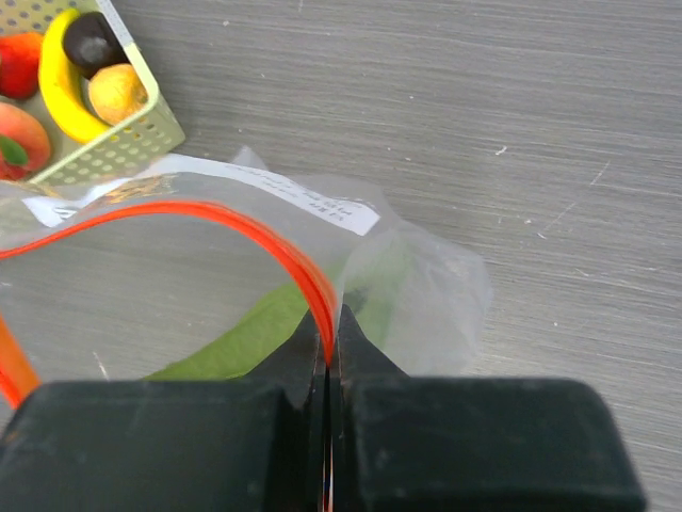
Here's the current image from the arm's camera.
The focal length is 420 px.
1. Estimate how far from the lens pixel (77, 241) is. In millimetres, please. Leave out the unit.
429
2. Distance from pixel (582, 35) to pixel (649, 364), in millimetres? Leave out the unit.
315
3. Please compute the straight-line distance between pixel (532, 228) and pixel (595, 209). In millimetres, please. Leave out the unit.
60
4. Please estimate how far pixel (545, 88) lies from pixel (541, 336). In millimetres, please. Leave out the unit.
238
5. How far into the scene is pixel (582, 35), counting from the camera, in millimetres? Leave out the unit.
405
